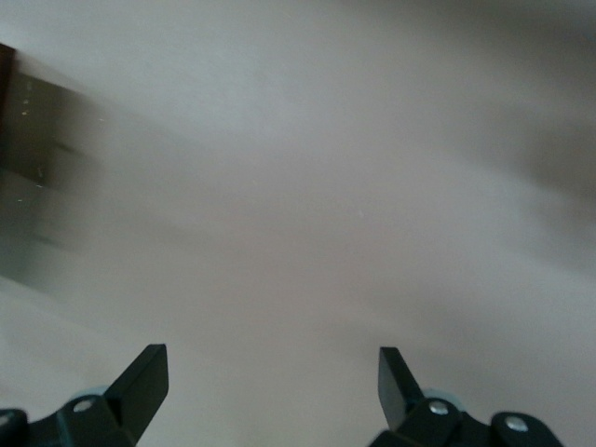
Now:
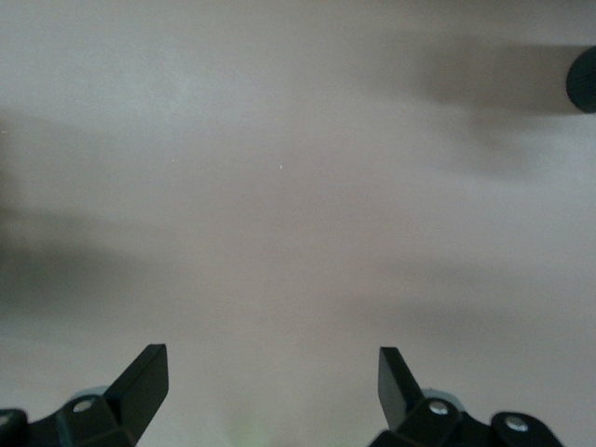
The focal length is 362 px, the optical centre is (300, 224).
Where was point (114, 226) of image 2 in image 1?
[180, 232]
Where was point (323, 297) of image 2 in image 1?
[371, 352]
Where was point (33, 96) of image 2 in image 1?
[136, 92]
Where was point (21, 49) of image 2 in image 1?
[139, 48]
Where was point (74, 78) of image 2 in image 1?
[180, 83]
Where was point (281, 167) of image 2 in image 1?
[361, 213]
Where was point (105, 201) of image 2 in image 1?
[178, 206]
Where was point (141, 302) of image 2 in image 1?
[187, 312]
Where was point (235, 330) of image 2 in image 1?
[273, 363]
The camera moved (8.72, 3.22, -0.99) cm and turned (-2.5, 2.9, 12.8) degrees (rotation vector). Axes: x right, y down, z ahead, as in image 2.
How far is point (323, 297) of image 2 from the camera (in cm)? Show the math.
Same point in image 1: (371, 352)
Lens distortion: small
Corrected for the turn = (371, 352) rotated by (2.5, -2.9, -12.8) degrees = (376, 317)
Shift in x = 376 − 323 = 53 px
Pixels from centre = 376 − 300 = 76 px
Depth = (focal length × move right − pixels from centre × move ahead) ÷ shift = (362 × 8.72 − 76 × (-0.99)) ÷ 53 = (3156.64 − (-75.24)) ÷ 53 = 3231.88 ÷ 53 = 61.0 cm
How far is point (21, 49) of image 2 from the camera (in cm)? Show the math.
Same point in image 1: (139, 48)
Lens distortion: small
Corrected for the turn = (139, 48) rotated by (2.5, -2.9, -12.8) degrees = (74, 68)
Shift in x = 74 − 21 = 53 px
Pixels from centre = 74 − 300 = -226 px
Depth = (focal length × move right − pixels from centre × move ahead) ÷ shift = (362 × 8.72 − (-226) × (-0.99)) ÷ 53 = (3156.64 − 223.74) ÷ 53 = 2932.9 ÷ 53 = 55.3 cm
